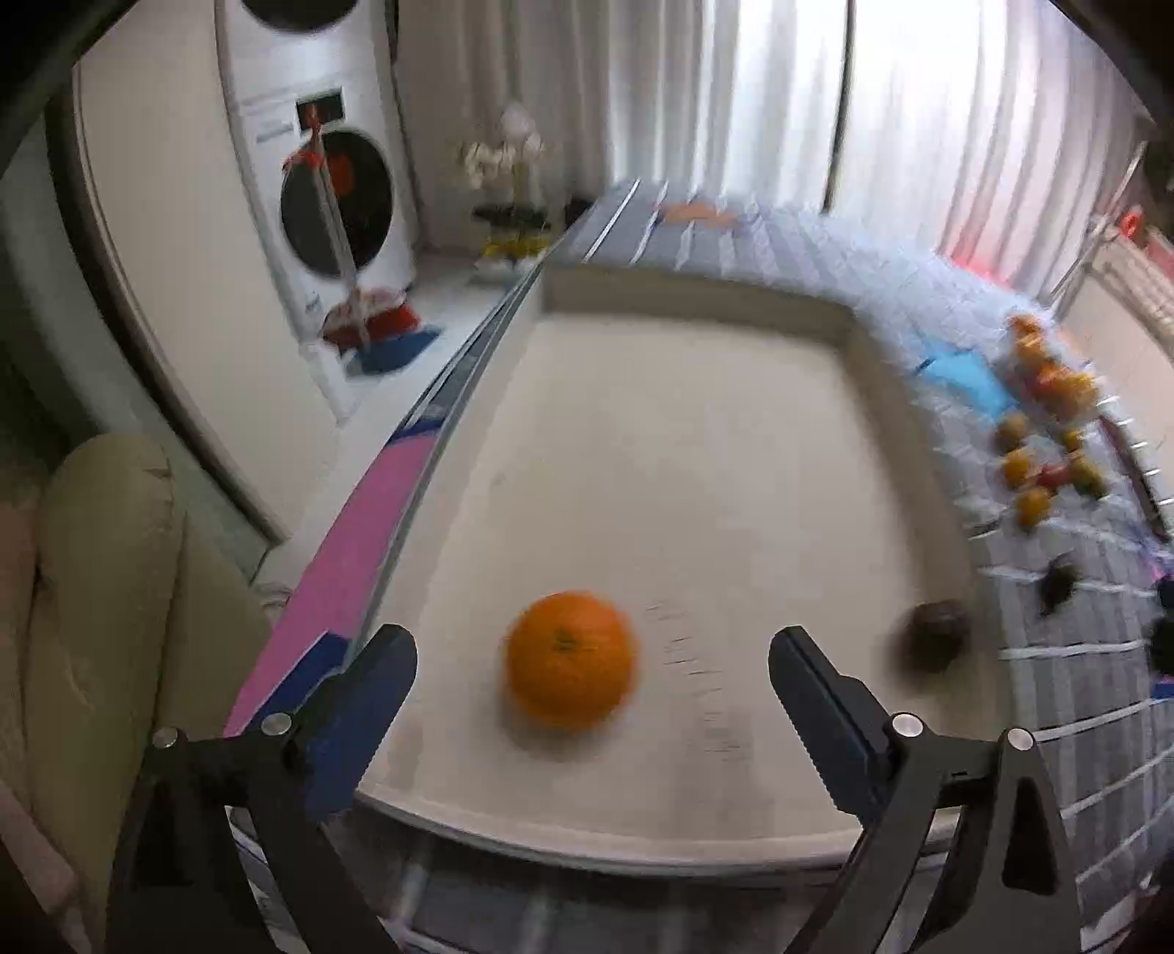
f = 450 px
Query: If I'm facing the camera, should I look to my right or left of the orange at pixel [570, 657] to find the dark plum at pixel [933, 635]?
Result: left
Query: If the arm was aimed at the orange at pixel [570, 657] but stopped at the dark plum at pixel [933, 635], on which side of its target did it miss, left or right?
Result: right
